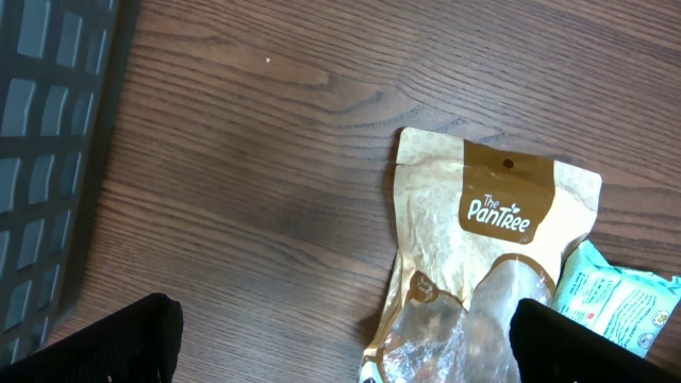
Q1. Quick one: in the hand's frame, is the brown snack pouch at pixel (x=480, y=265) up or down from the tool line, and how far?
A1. down by 7.0 cm

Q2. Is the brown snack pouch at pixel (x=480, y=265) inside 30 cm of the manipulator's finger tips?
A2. yes

